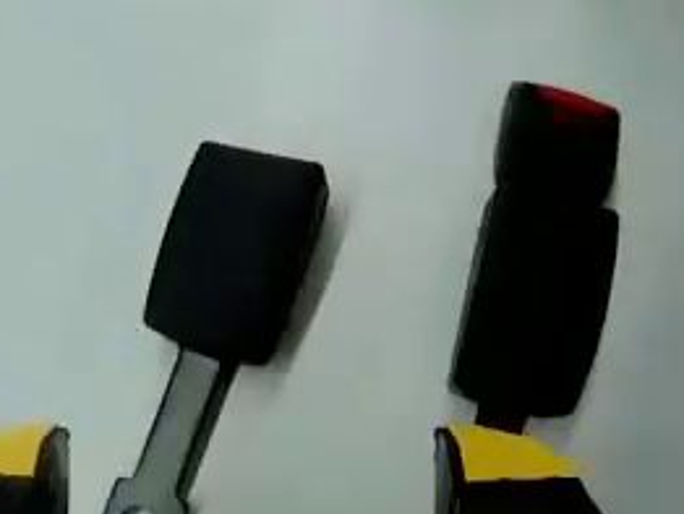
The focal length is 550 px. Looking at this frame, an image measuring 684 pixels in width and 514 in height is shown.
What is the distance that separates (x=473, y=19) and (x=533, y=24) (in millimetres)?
34

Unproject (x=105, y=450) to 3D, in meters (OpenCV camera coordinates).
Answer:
(-0.086, 0.077, 0.190)

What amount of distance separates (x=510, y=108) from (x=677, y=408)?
145mm

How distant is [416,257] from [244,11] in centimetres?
16.5

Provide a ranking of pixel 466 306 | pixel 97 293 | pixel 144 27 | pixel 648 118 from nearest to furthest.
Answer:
1. pixel 466 306
2. pixel 97 293
3. pixel 648 118
4. pixel 144 27

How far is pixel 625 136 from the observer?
24.1 centimetres

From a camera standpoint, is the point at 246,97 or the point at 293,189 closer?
the point at 293,189

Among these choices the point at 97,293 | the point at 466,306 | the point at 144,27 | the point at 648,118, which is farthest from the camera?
the point at 144,27

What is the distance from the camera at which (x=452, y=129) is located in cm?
24.4

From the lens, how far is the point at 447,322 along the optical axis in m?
0.210

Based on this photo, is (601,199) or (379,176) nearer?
(601,199)

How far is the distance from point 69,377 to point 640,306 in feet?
0.770

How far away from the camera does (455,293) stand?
0.214 m

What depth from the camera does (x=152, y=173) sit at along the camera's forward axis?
0.776 feet

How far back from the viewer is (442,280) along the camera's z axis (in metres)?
0.217

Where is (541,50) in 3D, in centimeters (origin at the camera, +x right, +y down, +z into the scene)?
(10.8, -10.2, 26.1)

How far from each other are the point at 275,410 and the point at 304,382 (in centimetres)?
1.5

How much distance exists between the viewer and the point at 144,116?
24.9 cm

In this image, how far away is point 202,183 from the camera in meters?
0.198

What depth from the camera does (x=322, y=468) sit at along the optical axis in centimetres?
19.0

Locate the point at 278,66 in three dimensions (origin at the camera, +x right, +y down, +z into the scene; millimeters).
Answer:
(-30, -93, 259)

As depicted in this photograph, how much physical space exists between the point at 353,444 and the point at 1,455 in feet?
0.430

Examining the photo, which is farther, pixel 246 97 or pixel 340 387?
pixel 246 97
